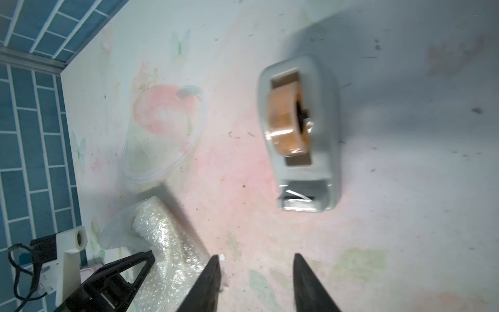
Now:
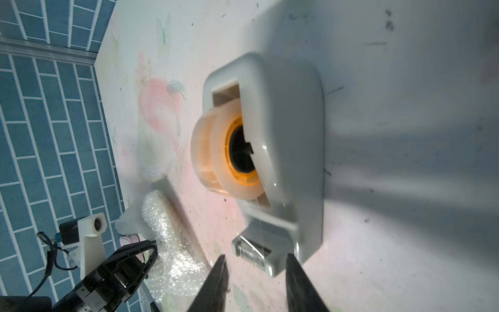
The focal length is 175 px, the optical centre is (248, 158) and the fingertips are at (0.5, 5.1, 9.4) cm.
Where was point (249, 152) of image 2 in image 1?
[304, 120]
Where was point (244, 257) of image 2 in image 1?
[290, 208]
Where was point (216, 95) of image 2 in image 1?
[272, 81]
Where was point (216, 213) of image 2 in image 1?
[231, 202]
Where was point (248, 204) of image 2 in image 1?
[288, 169]
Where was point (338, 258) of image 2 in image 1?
[353, 204]
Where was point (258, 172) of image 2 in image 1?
[310, 133]
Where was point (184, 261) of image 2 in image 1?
[190, 263]
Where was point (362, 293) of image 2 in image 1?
[374, 227]
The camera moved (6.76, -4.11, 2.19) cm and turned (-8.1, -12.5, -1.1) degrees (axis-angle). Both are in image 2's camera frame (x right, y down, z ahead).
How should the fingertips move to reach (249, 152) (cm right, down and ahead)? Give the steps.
In image 1: (304, 120)
Lens distortion: small
With the camera's turn undone = (304, 120) rotated by (8.1, 12.5, 1.1) degrees = (355, 89)
Parallax in x = 355 - 249 = 106 px
Pixels from centre = 355 - 248 = 107 px
Depth = (focal length * move right - pixels from centre * move ahead) / parallax = (175 * 6.76 - 107 * 2.19) / 106 = (1183 - 234.33) / 106 = 948.67 / 106 = 8.9 cm
Right of the camera = (x - centre x) * depth / focal length = (249 - 248) * 8.9 / 175 = 0.1 cm
Down from the camera = (y - centre y) * depth / focal length = (152 - 158) * 8.9 / 175 = -0.3 cm
Offset = (right, down, depth) - fingertips = (0.1, -0.3, 8.9) - (0.5, 5.1, 9.4) = (-0.4, -5.4, -0.5) cm
Between the fingers? no
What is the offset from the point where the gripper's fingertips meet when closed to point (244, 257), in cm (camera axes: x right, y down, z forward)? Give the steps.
In image 1: (290, 208)
Lens distortion: small
With the camera's turn undone = (290, 208) rotated by (8.1, 12.5, 1.1) degrees = (330, 186)
Parallax in x = 330 - 244 = 86 px
Pixels from centre = 330 - 248 = 82 px
Depth = (focal length * move right - pixels from centre * move ahead) / parallax = (175 * 6.76 - 82 * 2.19) / 86 = (1183 - 179.58) / 86 = 1003.42 / 86 = 11.7 cm
Right of the camera ~ -0.3 cm
Down from the camera ~ 6.2 cm
Offset = (right, down, depth) - fingertips = (-0.3, 6.2, 11.7) - (0.5, 5.1, 9.4) = (-0.8, 1.1, 2.3) cm
Between the fingers? no
